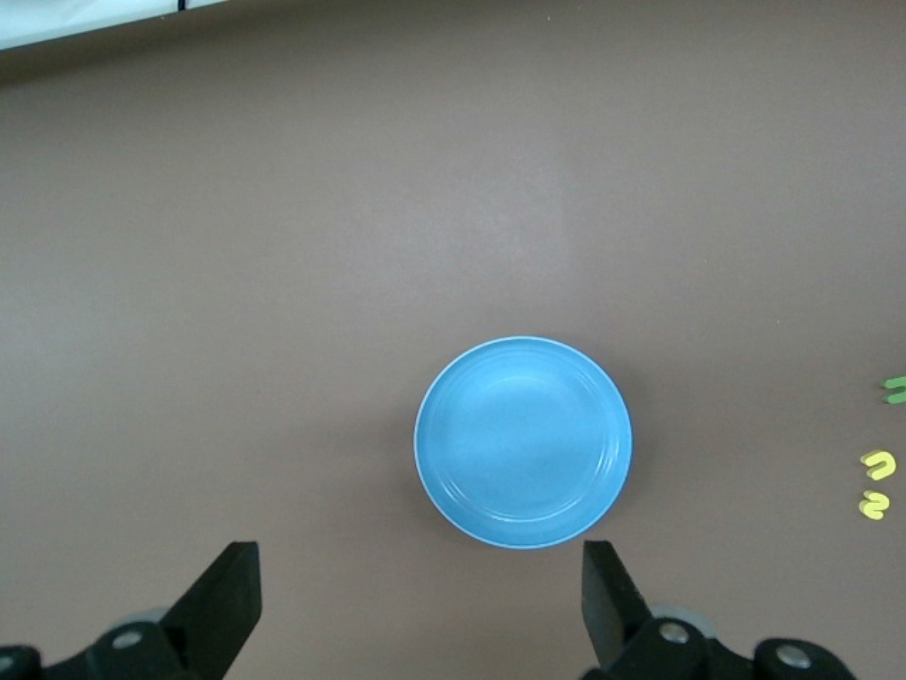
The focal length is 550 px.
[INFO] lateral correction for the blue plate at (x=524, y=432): Right.
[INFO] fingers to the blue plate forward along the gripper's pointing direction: 35.0 centimeters.
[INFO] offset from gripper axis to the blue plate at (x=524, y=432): Right by 7.3 centimeters and down by 5.0 centimeters.
